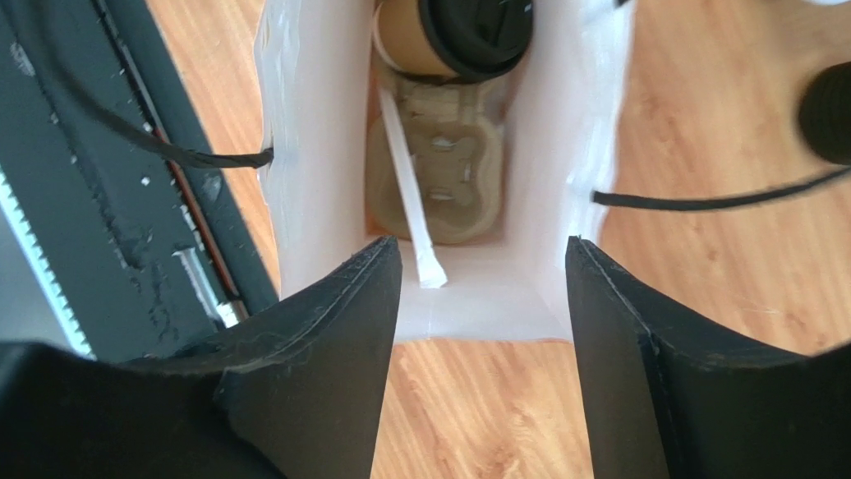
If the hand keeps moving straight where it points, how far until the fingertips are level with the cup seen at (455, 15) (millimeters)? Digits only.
204

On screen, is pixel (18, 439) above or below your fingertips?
below

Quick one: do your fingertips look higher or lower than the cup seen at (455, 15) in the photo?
lower

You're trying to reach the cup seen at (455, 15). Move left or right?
left

